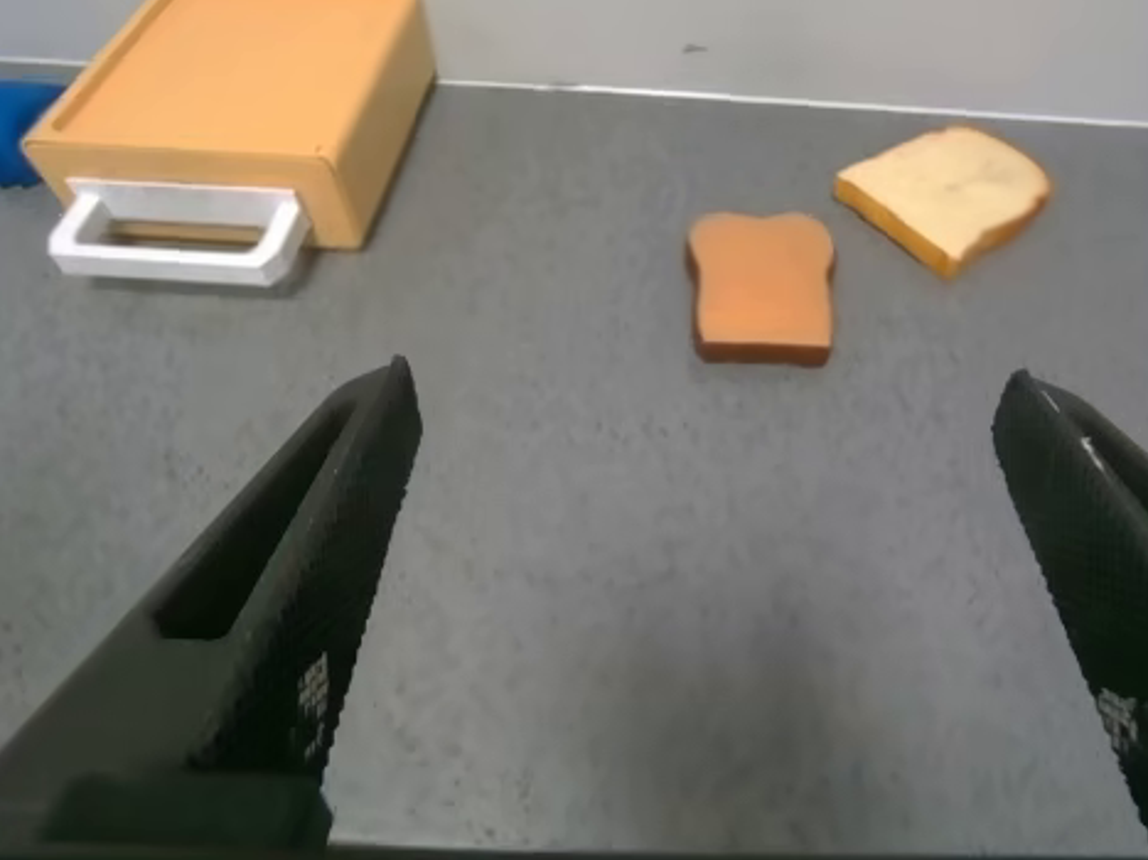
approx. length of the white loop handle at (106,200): 15.1cm
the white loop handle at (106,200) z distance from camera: 50.8cm
